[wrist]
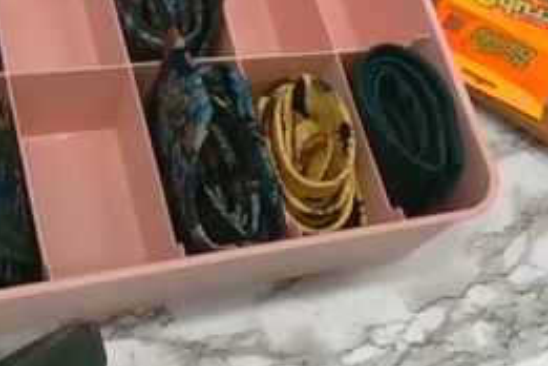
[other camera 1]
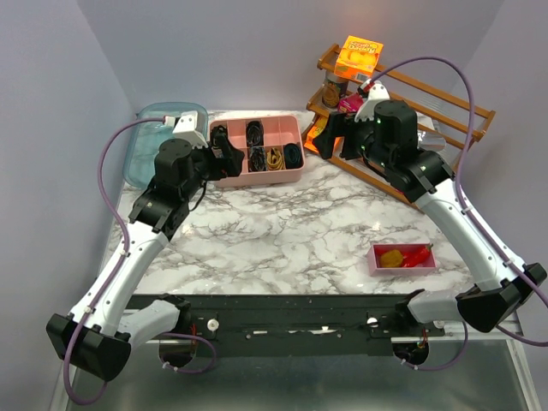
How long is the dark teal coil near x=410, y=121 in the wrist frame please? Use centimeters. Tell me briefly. About 10.2 centimetres.
